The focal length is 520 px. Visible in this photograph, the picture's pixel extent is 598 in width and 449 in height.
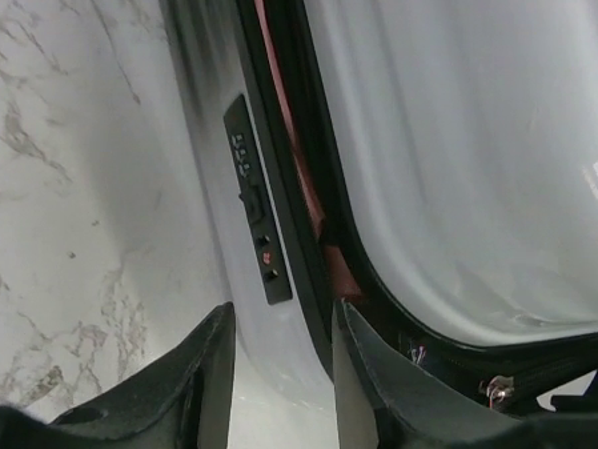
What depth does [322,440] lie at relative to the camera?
13.25 inches

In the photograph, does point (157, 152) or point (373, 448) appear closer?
point (373, 448)

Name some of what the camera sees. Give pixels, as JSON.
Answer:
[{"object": "lock panel", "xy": [255, 203]}]

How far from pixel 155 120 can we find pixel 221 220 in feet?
0.246

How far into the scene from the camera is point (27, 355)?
10.39 inches

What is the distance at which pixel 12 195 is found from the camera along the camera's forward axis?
278mm

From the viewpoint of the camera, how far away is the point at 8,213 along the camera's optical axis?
27.5 centimetres

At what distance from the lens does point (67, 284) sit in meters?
0.282

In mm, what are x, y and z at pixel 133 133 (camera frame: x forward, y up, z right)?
(320, 55, -101)

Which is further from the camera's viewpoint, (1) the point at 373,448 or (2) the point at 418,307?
(2) the point at 418,307

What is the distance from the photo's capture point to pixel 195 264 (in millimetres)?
321

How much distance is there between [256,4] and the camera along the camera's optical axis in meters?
0.212

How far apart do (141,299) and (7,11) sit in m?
0.182

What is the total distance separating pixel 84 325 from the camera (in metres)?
0.281

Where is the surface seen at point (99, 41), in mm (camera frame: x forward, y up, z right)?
(322, 112, -123)

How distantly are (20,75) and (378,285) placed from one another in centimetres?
23.4

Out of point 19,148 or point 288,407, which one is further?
point 288,407

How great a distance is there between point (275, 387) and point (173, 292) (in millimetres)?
88
